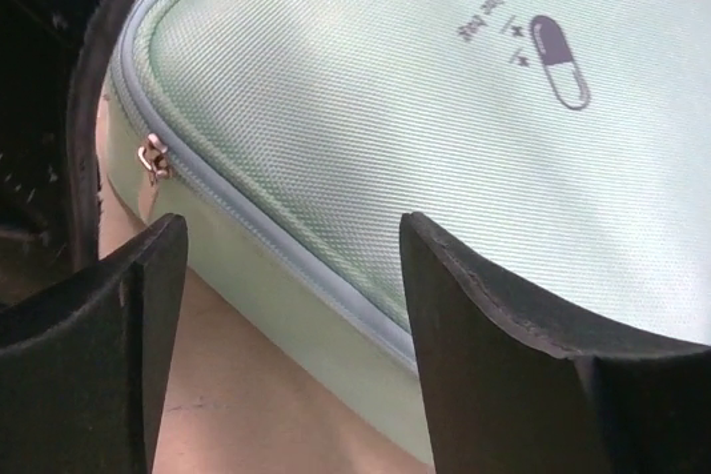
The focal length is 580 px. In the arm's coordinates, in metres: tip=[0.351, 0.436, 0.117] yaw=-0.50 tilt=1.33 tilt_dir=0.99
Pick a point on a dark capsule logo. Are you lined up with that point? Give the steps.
Dark capsule logo: pixel (559, 61)
Spot straight below the gripper: (274, 241)
Offset right in the image ~ 0.111 m
Offset up in the image ~ 0.079 m
Image right, in the arm's axes = (cos(yaw), sin(yaw)) = (cos(-0.50), sin(-0.50)) = (0.878, -0.479)
Image up, in the arm's axes = (-sin(yaw), cos(yaw)) = (0.479, 0.878)
Move = offset right * image right + offset up * image up = 0.111 * (0.878, -0.479) + 0.079 * (0.479, 0.878) = (0.135, 0.016) m
Goal = tip + move = (0.351, 0.436) + (0.135, 0.016) = (0.486, 0.452) m
Length of the move = sqrt(0.135**2 + 0.016**2) = 0.136 m
Lined up (within 0.02 m)? 0.136 >= 0.02, so no
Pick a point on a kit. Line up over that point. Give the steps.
Kit: pixel (416, 101)
Spot straight below the gripper: (274, 241)
Offset right in the image ~ 0.047 m
Offset up in the image ~ 0.051 m
Image right, in the arm's axes = (cos(yaw), sin(yaw)) = (cos(-0.50), sin(-0.50)) = (0.878, -0.479)
Image up, in the arm's axes = (-sin(yaw), cos(yaw)) = (0.479, 0.878)
Move = offset right * image right + offset up * image up = 0.047 * (0.878, -0.479) + 0.051 * (0.479, 0.878) = (0.066, 0.022) m
Goal = tip + move = (0.351, 0.436) + (0.066, 0.022) = (0.417, 0.458) m
Length of the move = sqrt(0.066**2 + 0.022**2) = 0.070 m
Lined up before the move (within 0.02 m)? 0.070 >= 0.02, so no
